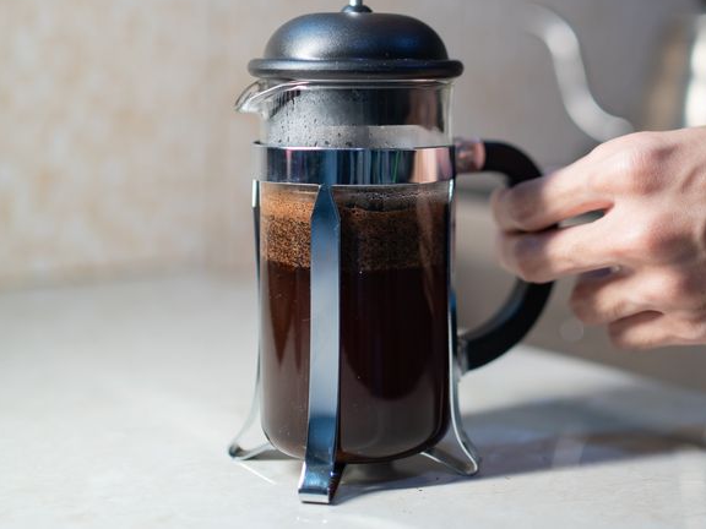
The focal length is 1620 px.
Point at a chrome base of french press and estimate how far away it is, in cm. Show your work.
Location: (327, 307)
Edges: (330, 501), (345, 151)
Apparent size = √((345 - 330)² + (501 - 151)²) = 350 px
True size ≈ 12.9 cm
Depth = focal length · true size / apparent size = 1620 · 12.9 / 350 = 59.7 cm
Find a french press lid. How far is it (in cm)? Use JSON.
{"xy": [357, 22], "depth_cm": 58.7}
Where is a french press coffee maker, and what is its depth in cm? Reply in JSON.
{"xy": [364, 232], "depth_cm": 59.9}
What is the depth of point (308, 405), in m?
0.602
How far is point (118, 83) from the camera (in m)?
0.991
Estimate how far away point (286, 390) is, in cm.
61.2
